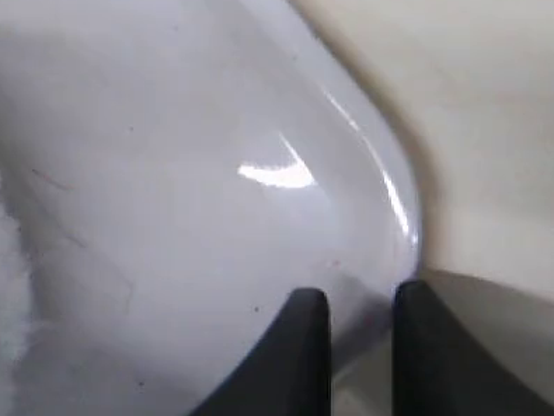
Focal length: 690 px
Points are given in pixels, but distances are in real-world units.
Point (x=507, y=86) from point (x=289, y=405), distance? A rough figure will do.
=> roughly 81 millimetres
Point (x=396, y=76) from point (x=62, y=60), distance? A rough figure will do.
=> roughly 82 millimetres
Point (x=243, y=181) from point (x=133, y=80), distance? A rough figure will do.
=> roughly 37 millimetres
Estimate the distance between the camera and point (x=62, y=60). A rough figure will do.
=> roughly 170 millimetres
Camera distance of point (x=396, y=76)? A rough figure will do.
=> roughly 139 millimetres
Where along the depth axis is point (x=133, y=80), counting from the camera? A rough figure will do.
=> roughly 162 millimetres
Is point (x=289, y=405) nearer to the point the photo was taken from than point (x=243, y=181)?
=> yes
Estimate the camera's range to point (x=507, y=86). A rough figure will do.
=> roughly 130 millimetres
